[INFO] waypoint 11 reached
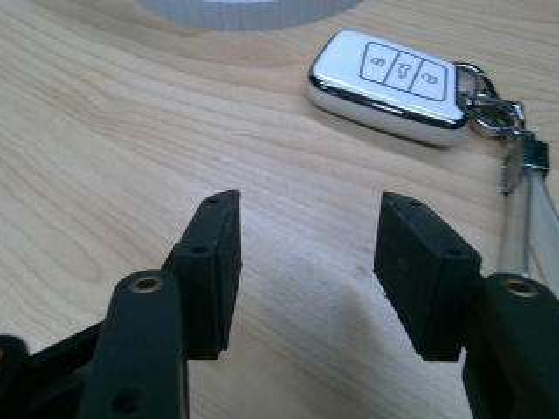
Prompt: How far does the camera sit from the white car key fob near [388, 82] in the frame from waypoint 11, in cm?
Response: ~14.8 cm

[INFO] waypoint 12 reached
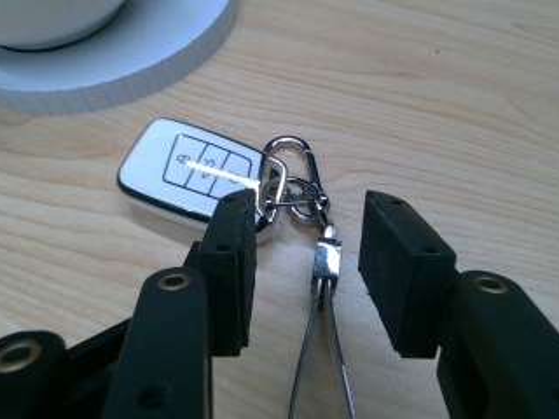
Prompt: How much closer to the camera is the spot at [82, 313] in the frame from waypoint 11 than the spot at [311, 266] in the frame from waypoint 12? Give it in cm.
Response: 2.3 cm

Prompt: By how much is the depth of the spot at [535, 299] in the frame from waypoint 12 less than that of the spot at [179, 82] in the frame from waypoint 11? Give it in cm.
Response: 4.0 cm

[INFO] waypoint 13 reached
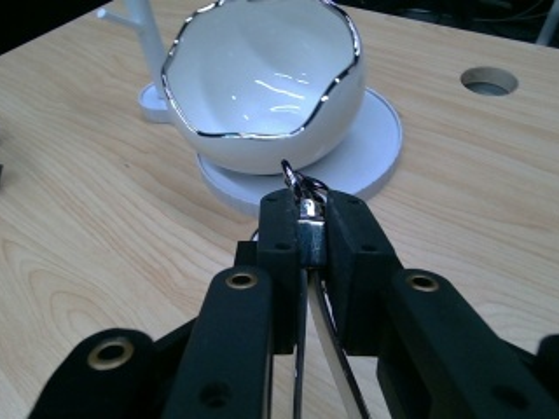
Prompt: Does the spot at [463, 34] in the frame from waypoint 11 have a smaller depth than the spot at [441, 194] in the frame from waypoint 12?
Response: no

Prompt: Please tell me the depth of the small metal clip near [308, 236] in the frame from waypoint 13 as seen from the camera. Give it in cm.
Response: ~9.9 cm

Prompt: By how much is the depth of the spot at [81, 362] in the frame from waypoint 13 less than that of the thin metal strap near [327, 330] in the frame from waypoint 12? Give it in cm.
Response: 7.6 cm

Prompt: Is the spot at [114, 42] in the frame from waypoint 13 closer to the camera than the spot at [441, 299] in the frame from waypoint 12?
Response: no

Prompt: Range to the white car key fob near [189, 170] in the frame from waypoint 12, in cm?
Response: ~14.6 cm

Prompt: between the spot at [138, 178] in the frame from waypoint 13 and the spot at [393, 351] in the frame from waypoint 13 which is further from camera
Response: the spot at [138, 178] in the frame from waypoint 13

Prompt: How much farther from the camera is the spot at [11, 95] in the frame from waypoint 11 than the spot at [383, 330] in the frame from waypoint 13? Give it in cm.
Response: 9.9 cm

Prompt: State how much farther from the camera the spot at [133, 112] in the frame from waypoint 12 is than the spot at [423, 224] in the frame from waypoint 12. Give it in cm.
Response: ~10.2 cm

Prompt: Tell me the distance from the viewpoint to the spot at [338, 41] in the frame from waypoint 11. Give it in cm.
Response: ~16.4 cm

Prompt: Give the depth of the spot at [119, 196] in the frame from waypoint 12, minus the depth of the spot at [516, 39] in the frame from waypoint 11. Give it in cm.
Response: -2.8 cm

